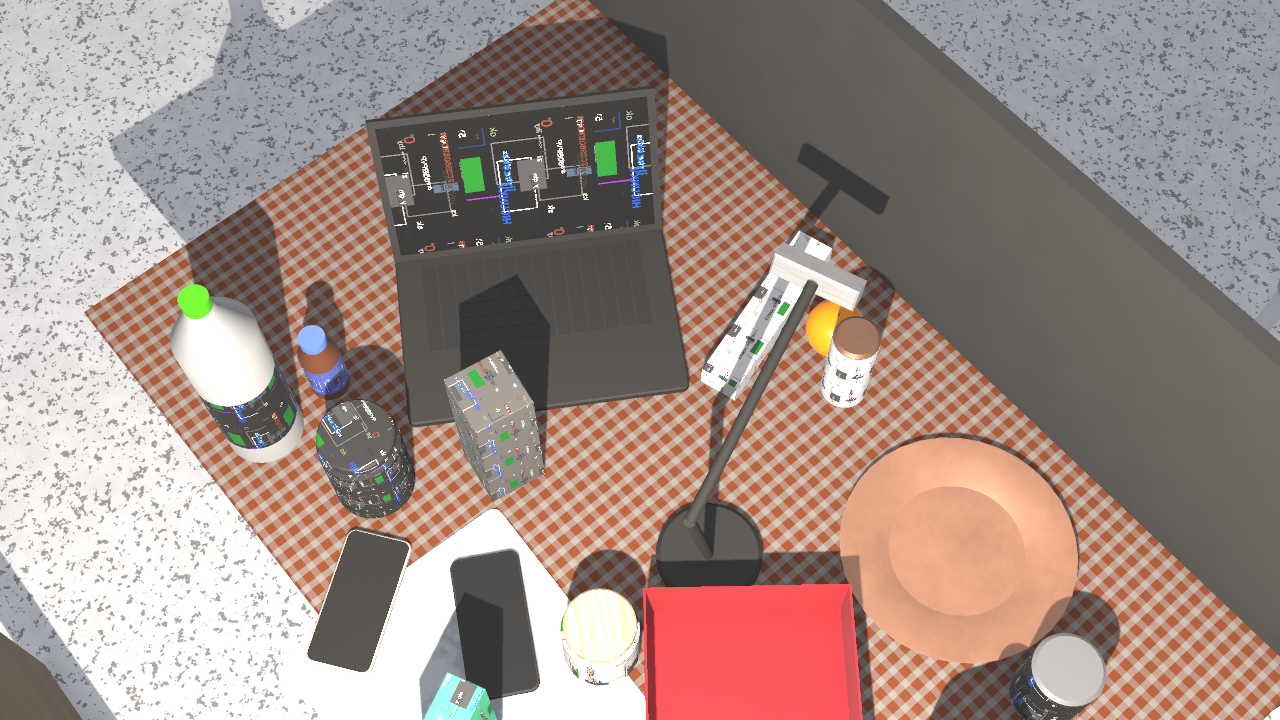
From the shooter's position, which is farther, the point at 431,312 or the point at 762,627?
the point at 431,312

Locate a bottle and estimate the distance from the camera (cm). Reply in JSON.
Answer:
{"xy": [322, 363], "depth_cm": 167.5}

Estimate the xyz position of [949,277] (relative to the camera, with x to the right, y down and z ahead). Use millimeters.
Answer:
(346, -92, 1686)

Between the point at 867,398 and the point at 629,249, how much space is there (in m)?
0.34

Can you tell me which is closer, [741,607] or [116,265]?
[741,607]

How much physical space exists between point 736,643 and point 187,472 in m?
1.27

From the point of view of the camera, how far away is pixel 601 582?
1.65m

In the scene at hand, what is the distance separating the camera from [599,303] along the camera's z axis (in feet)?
5.88

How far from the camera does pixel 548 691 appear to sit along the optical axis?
1597mm

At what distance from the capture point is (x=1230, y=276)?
2701mm

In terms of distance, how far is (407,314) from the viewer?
178.6 cm

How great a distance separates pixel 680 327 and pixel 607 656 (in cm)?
44.3

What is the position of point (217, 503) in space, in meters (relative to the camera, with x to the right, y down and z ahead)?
(-0.704, 0.239, 2.513)

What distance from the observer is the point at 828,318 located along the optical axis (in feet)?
5.66

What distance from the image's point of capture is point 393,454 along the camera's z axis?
1.59 meters

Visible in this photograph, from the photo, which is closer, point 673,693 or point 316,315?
point 673,693

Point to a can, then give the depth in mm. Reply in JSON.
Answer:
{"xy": [850, 361], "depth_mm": 1634}

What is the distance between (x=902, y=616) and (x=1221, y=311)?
1.595ft

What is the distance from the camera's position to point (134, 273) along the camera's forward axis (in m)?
2.71
